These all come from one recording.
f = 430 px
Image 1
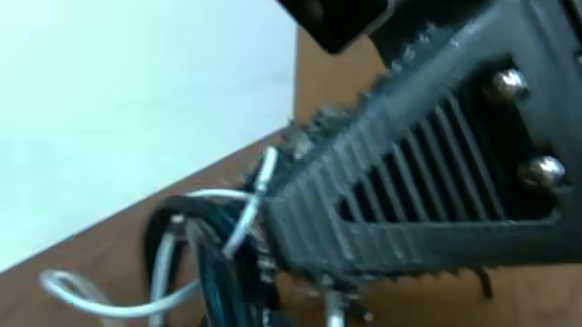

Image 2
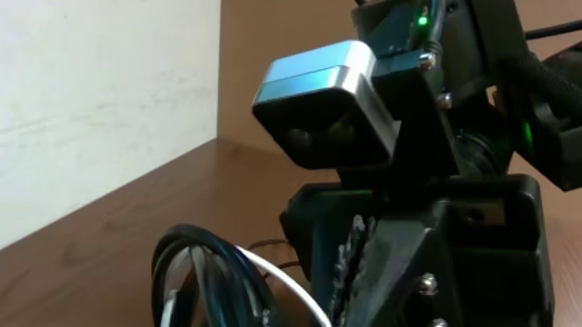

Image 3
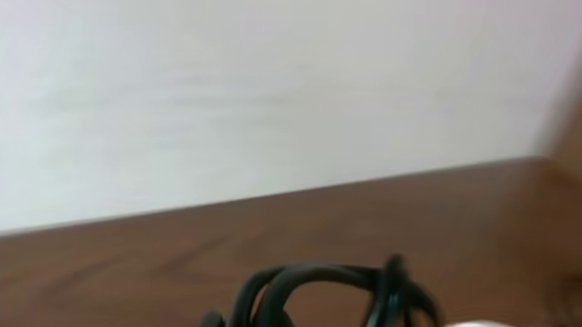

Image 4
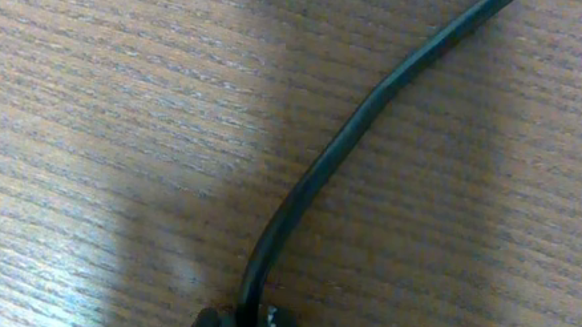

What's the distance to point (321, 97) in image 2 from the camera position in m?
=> 0.145 m
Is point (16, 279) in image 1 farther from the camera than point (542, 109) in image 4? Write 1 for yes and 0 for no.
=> 1
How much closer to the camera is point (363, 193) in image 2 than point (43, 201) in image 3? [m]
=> 0.235 m
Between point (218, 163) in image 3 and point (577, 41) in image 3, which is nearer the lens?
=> point (218, 163) in image 3
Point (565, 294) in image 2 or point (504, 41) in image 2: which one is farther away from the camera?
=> point (565, 294) in image 2
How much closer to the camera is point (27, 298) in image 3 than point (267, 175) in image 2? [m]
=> 0.527 m
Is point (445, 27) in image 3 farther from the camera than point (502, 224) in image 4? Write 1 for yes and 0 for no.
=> 1
